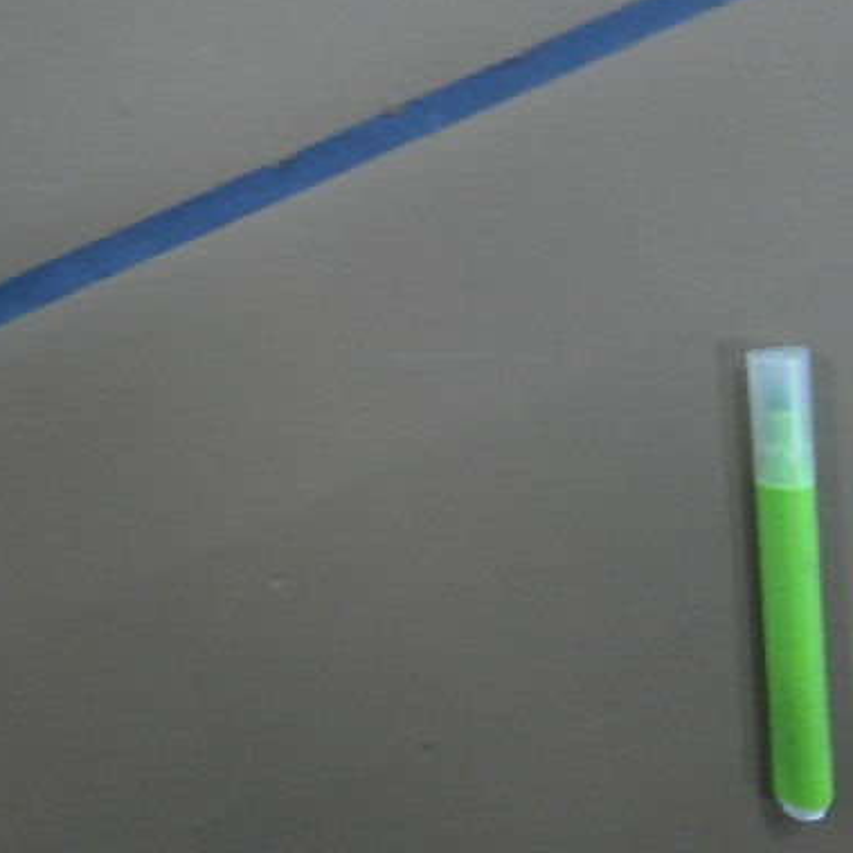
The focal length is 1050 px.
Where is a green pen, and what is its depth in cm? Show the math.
Pixel: (791, 606)
Endpoints: (756, 586), (822, 582)
Span in pixels = sqrt((822 - 756)^2 + (586 - 582)^2) = 66 px
True span: about 1.7 cm
Depth = focal length * true span / span in pixels = 1050 * 1.7 / 66 = 27.0 cm
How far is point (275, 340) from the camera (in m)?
0.27
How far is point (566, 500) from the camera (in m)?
0.29
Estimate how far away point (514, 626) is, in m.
0.29
